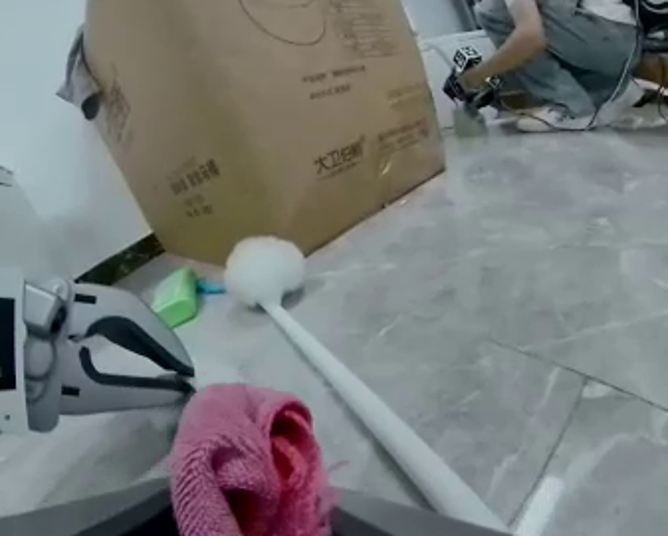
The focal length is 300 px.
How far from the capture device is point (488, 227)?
434mm

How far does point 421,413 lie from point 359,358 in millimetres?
79

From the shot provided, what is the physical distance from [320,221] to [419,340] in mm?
308

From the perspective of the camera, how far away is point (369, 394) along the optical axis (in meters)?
0.20

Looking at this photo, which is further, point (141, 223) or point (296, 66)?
point (141, 223)

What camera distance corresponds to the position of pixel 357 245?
50.2 centimetres

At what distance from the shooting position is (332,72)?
18.98 inches

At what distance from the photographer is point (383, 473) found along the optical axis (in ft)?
0.52

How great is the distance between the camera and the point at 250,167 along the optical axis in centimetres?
42.5

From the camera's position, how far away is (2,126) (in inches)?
23.42

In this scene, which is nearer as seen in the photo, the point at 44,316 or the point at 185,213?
the point at 44,316

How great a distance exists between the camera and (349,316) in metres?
0.32

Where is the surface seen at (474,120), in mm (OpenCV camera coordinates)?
(594, -612, 1237)

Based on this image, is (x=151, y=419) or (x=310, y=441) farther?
(x=151, y=419)

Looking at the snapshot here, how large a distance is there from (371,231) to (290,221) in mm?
146

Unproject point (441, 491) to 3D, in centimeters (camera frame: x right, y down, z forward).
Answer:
(6.3, 11.0, 13.1)

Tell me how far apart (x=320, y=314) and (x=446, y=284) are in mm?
142

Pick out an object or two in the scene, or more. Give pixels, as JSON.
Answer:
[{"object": "crumpled pink cloth", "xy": [228, 491]}]
